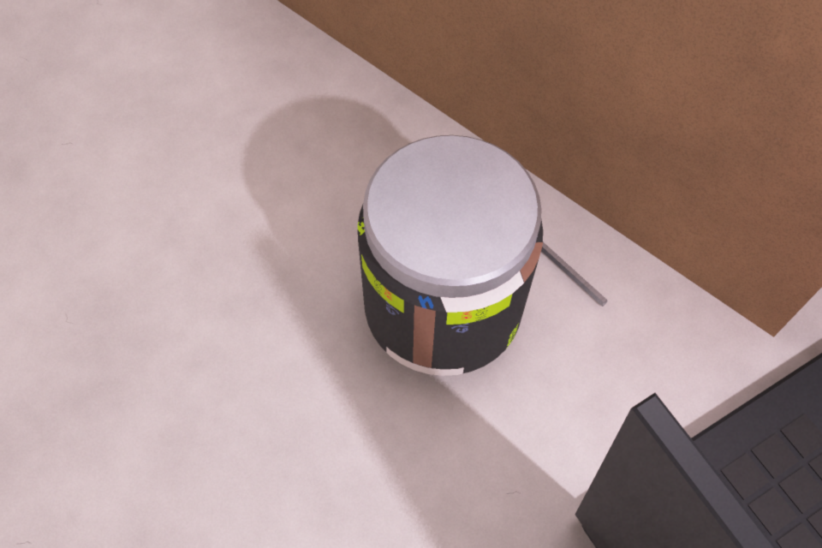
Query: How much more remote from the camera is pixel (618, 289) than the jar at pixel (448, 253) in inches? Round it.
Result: About 4 in
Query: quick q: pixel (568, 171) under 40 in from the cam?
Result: Yes
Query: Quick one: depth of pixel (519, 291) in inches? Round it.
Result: About 15 in
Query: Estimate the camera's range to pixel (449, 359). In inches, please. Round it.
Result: About 16 in
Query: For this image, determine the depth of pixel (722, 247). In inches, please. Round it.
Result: About 17 in
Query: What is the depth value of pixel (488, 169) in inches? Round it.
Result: About 15 in
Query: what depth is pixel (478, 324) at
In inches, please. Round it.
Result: About 15 in
